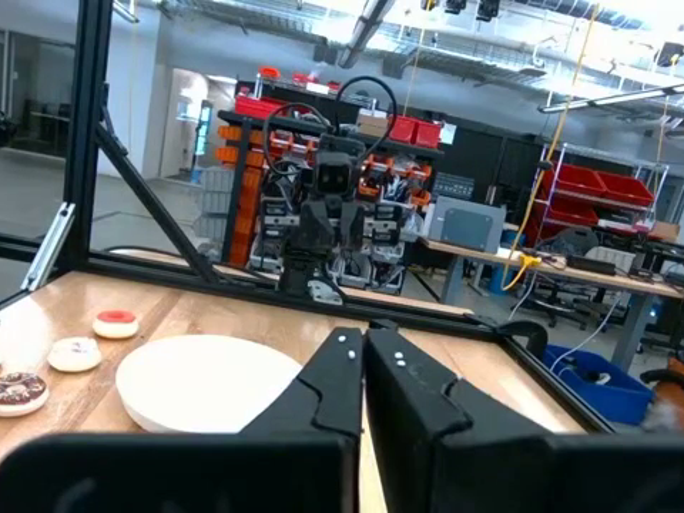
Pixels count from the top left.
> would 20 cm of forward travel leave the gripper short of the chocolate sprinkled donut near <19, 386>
yep
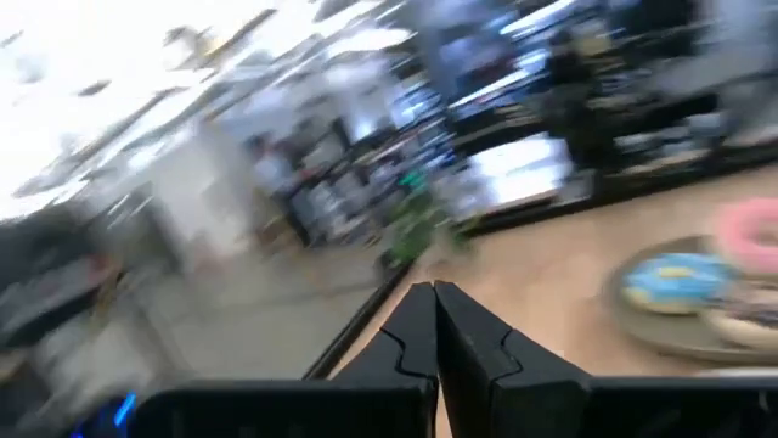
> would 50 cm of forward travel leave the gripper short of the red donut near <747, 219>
nope
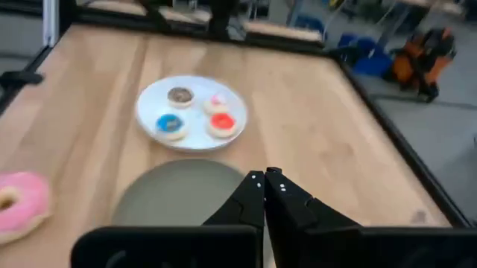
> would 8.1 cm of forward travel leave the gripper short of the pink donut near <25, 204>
yep
